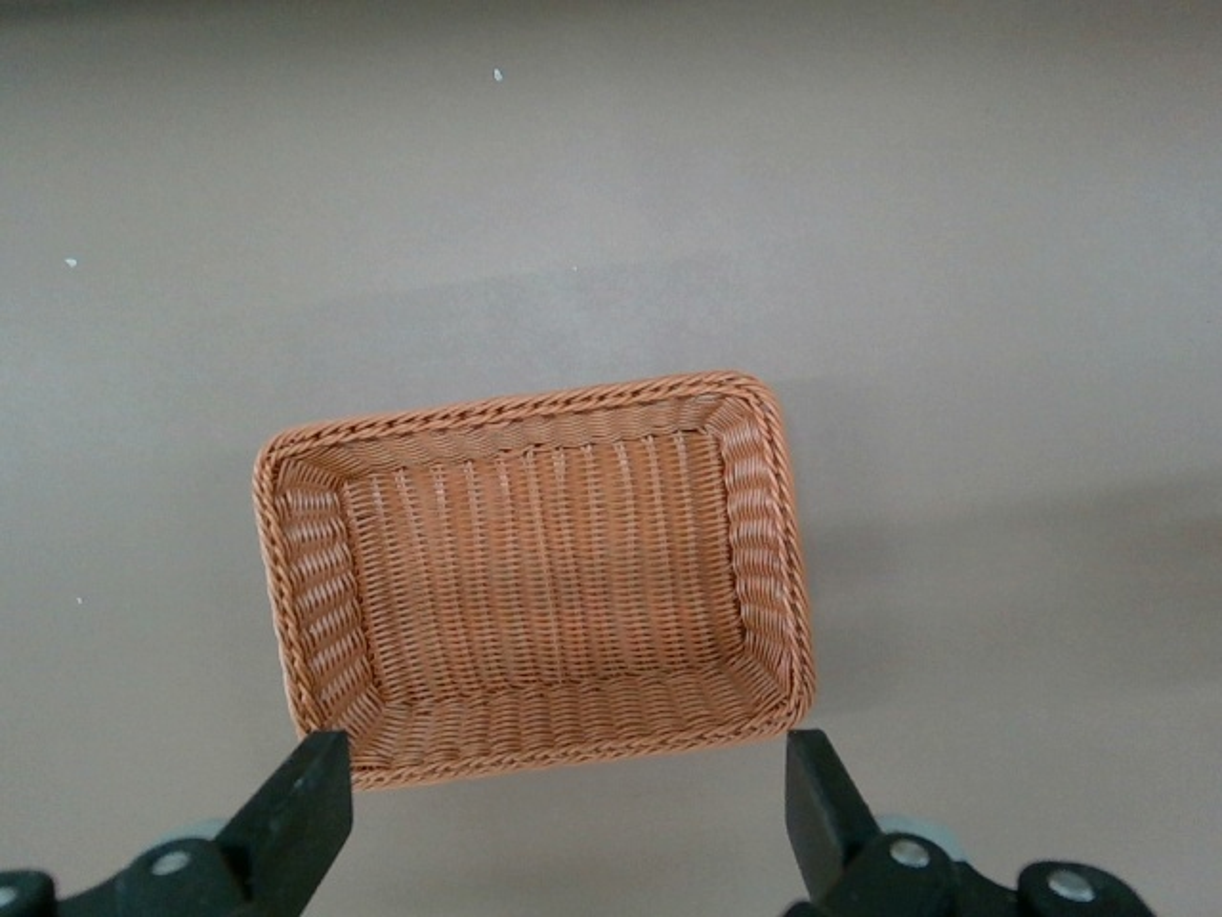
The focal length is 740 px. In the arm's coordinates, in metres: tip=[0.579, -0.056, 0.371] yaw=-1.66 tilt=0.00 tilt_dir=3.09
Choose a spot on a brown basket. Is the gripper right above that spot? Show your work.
Brown basket: pixel (537, 581)
Spot straight below the gripper: (603, 507)
Gap right in the image ≈ -0.048 m
Gap up in the image ≈ -0.052 m
Image right, in the arm's axes = (cos(yaw), sin(yaw)) = (cos(-1.66), sin(-1.66)) = (-0.089, -0.996)
Image up, in the arm's axes = (-sin(yaw), cos(yaw)) = (0.996, -0.089)
Move = gap right × image right + gap up × image up = -0.048 × (-0.089, -0.996) + (-0.052) × (0.996, -0.089) = (-0.048, 0.052) m
Target = tip + move = (0.579, -0.056) + (-0.048, 0.052) = (0.531, -0.004) m
Length of the move = √((-0.048)² + 0.052²) = 0.071 m
Lined up (within 0.02 m)? 0.071 ≥ 0.02, so no
